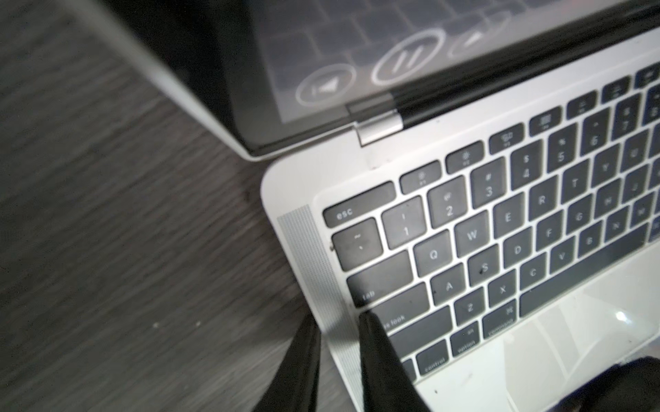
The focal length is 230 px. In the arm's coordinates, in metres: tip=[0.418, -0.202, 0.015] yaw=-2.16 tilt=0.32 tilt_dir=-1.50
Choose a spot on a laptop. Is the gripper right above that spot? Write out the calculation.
Laptop: at (457, 126)
Where the gripper would land: (336, 328)
Error right in the image ≈ 0.041 m
Error up in the image ≈ 0.075 m
Image right, in the arm's axes = (cos(yaw), sin(yaw)) = (cos(-2.16), sin(-2.16)) = (-0.556, -0.831)
Image up, in the arm's axes = (-sin(yaw), cos(yaw)) = (0.831, -0.556)
Move = error right × image right + error up × image up = 0.041 × (-0.556, -0.831) + 0.075 × (0.831, -0.556) = (0.040, -0.076) m
Goal = tip + move = (0.418, -0.202) + (0.040, -0.076) = (0.458, -0.278) m
Distance to move = √(0.040² + (-0.076)²) = 0.086 m
Lined up (within 0.02 m)? 0.086 ≥ 0.02, so no
